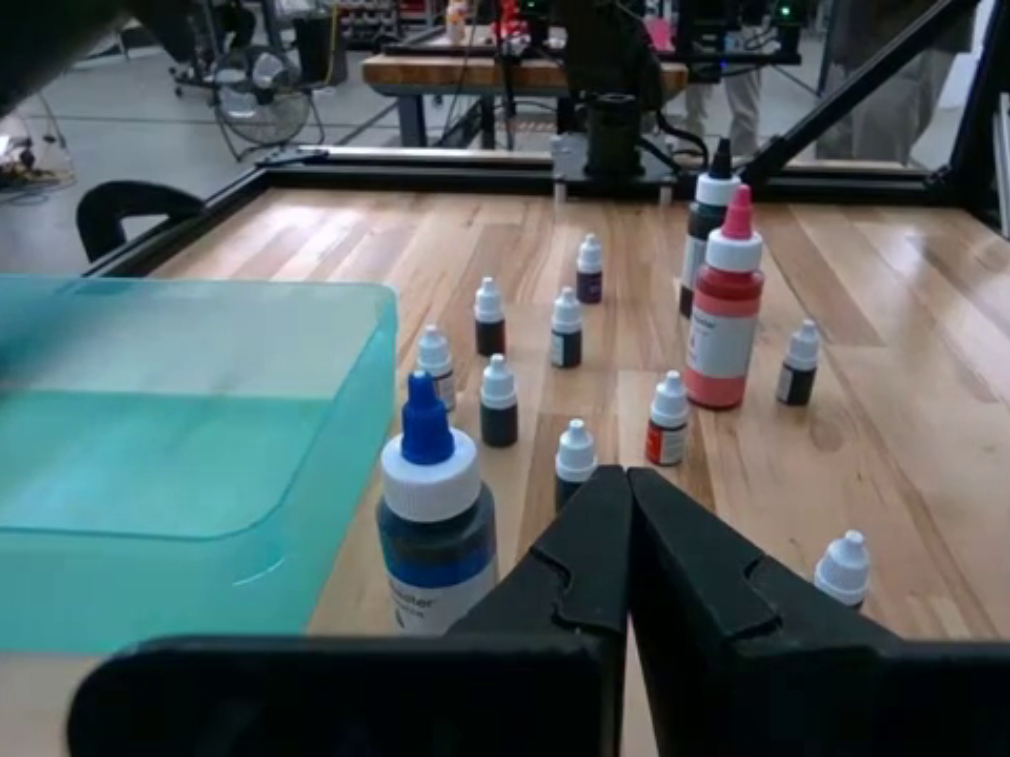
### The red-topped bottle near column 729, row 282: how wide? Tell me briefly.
Something like 1.3 in.

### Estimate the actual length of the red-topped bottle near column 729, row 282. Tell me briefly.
Maybe 4.7 in.

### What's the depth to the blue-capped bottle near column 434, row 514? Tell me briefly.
Approximately 7.2 in.

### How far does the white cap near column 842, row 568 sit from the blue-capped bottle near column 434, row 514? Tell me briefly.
5.6 in

